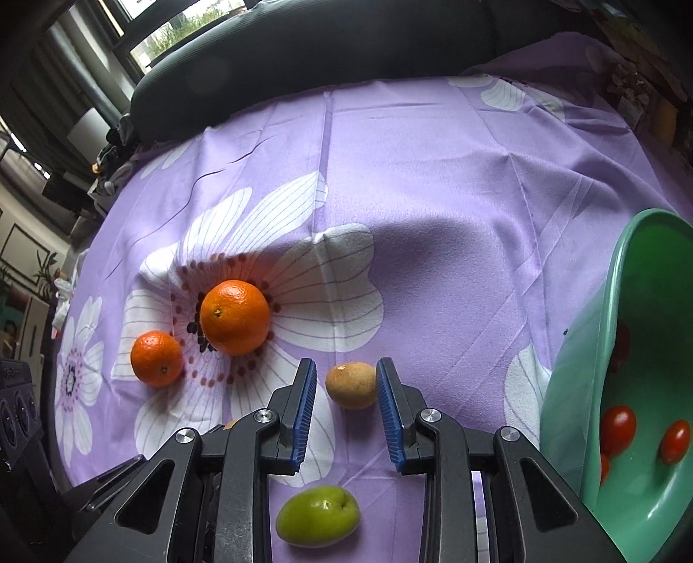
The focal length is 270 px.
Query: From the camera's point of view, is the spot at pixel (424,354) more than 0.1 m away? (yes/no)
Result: Yes.
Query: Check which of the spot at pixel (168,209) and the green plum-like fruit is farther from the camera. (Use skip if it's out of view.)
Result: The spot at pixel (168,209).
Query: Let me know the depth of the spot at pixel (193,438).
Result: 0.062 m.
